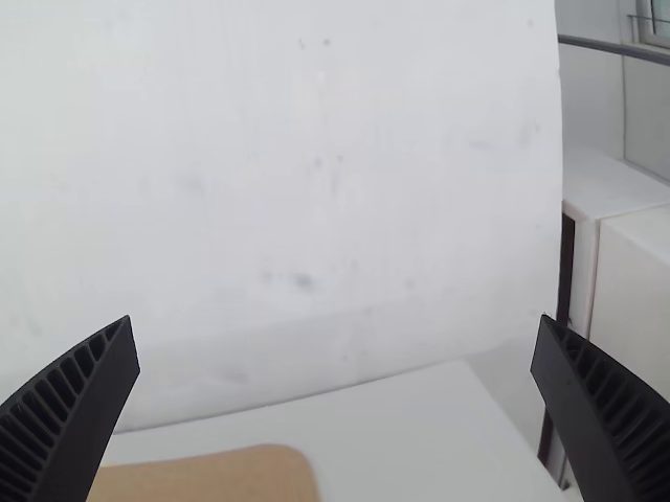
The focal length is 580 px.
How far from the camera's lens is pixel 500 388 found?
91.4 cm

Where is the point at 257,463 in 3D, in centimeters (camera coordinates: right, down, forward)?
(-7.3, 17.1, 46.2)

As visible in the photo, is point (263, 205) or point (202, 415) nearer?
point (263, 205)

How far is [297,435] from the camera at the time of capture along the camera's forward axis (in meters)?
0.50

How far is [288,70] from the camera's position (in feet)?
2.09

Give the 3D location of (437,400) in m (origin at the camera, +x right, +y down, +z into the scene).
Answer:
(0.088, 0.127, 0.520)

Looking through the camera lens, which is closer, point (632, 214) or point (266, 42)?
point (266, 42)

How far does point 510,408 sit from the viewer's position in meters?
0.94

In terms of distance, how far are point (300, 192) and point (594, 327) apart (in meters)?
0.53

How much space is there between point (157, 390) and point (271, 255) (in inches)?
10.59

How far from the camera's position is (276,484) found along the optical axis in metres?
0.44

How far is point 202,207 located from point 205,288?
0.11 m

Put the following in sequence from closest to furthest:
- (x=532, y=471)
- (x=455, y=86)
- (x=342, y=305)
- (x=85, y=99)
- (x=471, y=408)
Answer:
(x=532, y=471), (x=471, y=408), (x=85, y=99), (x=455, y=86), (x=342, y=305)

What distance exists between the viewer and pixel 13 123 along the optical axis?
1.916 feet

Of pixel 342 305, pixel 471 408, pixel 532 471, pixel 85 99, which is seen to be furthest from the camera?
pixel 342 305

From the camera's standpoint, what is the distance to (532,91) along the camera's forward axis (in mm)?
718

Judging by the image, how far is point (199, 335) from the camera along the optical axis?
29.78 inches

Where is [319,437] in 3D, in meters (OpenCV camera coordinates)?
(-0.020, 0.154, 0.492)

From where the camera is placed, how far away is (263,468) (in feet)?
1.50

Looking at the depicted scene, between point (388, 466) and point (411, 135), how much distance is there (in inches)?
16.46

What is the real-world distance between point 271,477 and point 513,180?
20.59 inches

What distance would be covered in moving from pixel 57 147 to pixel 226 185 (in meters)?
0.23

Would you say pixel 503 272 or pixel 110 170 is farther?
pixel 503 272
